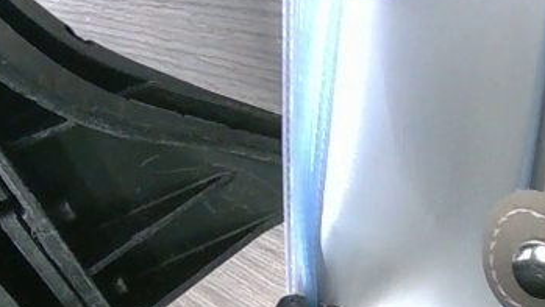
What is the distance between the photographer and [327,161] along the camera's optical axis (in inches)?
5.20

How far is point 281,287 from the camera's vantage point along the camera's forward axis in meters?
0.266

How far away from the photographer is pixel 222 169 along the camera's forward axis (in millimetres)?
187

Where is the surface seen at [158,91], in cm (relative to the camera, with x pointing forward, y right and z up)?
(19.1, -3.1, 1.6)

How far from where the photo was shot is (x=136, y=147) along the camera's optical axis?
0.179 metres

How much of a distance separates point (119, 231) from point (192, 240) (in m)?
0.022

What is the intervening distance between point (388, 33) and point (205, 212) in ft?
0.288

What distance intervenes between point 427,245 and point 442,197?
1.1cm

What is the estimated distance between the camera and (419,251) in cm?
13.7

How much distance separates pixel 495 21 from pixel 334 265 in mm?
57

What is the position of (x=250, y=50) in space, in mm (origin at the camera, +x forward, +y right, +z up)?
(246, -7, 35)

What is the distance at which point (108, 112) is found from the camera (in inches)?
6.59

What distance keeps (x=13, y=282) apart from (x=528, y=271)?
12.4cm

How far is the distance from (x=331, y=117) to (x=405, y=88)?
0.015 m

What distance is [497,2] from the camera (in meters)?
0.128

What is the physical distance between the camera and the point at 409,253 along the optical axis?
13.7cm

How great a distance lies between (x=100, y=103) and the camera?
0.548 feet

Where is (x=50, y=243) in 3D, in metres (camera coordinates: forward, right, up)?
(0.170, -0.055, -0.023)
